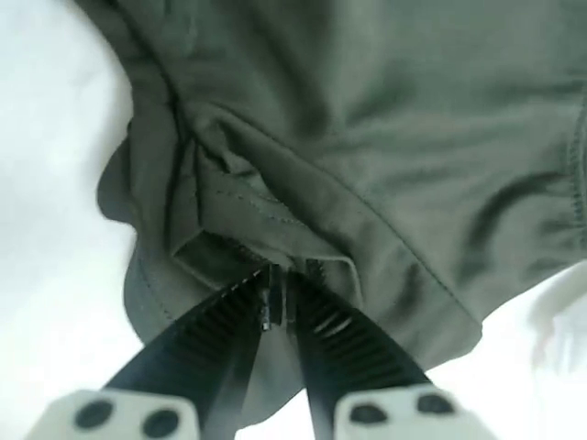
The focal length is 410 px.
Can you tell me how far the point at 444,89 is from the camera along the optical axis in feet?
0.49

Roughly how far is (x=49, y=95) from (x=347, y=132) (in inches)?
3.82

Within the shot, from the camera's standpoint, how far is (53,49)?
13.0cm

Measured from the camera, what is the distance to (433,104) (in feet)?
0.48

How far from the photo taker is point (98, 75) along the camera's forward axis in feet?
0.44

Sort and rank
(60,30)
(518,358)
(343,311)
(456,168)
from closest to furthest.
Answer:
1. (343,311)
2. (60,30)
3. (456,168)
4. (518,358)

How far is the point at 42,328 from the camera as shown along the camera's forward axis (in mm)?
146

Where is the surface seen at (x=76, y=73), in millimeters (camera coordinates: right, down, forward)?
(-73, -47, 133)

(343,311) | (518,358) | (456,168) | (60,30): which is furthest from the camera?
(518,358)

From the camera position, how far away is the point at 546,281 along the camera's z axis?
181 millimetres

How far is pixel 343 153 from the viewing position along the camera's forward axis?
0.14 m

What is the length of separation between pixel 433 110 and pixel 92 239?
0.419ft

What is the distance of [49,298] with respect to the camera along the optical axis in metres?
0.14

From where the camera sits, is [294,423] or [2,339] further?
[294,423]

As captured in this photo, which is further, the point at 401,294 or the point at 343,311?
the point at 401,294

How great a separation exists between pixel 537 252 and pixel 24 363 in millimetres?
195

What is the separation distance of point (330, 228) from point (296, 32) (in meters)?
0.07

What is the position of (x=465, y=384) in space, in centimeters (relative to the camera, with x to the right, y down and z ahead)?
(7.2, 7.3, 18.4)

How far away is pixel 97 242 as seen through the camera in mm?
144

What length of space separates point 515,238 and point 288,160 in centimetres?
9.3

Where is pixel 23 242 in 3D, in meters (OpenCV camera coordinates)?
(-0.094, 0.007, 0.140)

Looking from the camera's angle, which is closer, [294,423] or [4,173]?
[4,173]

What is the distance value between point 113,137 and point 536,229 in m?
0.16
